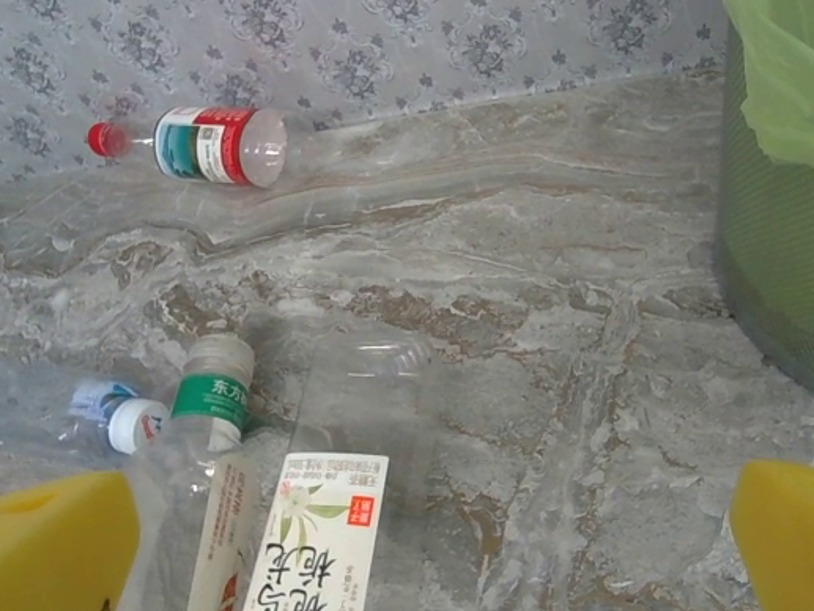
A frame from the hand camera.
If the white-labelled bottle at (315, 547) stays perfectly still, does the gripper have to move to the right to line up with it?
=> no
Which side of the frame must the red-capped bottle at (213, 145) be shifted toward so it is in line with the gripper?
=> right
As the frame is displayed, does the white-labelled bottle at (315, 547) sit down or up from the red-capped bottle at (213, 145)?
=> down
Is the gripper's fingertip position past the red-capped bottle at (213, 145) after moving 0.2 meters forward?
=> no
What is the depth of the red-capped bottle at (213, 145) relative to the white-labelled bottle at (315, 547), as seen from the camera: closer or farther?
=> farther
